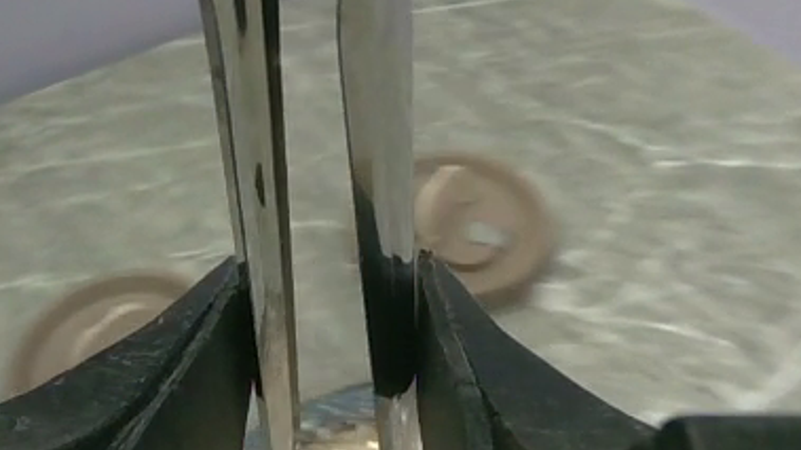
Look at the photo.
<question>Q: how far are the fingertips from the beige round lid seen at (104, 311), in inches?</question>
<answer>13.2</answer>
